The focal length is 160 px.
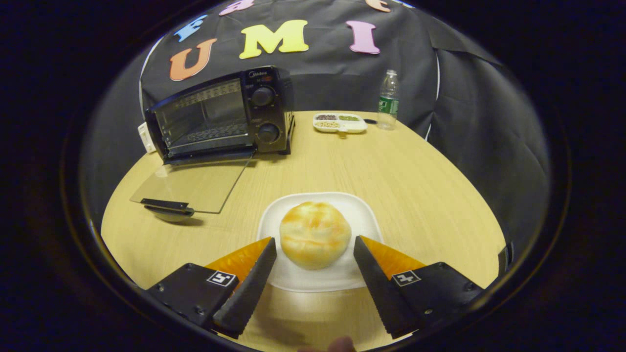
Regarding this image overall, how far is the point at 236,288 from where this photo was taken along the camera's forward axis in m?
0.061

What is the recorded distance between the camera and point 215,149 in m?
0.279

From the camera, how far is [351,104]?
73.1 cm

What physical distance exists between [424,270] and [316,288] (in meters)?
0.106

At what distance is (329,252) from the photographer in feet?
0.433

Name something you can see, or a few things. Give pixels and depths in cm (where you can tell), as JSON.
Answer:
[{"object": "divided snack dish", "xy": [339, 123], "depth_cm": 42.2}, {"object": "round golden bun", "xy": [316, 234], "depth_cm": 13.8}, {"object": "oven", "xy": [219, 114], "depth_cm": 40.9}, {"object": "water bottle", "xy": [388, 99]}, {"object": "white plate", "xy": [364, 208], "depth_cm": 20.3}]

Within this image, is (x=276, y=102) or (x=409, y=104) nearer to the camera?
(x=276, y=102)

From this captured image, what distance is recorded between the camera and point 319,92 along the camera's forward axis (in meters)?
0.689

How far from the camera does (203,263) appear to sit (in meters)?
0.132

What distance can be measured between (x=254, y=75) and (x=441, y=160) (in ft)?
1.494

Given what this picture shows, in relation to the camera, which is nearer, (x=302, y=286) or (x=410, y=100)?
(x=302, y=286)

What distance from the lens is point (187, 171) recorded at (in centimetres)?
28.3

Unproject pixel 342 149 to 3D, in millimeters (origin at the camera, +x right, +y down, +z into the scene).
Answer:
(60, -75, 336)

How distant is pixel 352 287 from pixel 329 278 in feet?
0.088

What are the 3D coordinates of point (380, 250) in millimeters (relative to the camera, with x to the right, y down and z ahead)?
(55, 67, 111)

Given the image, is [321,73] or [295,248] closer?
[295,248]

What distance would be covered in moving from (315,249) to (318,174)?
0.161m

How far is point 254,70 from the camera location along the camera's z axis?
0.180m
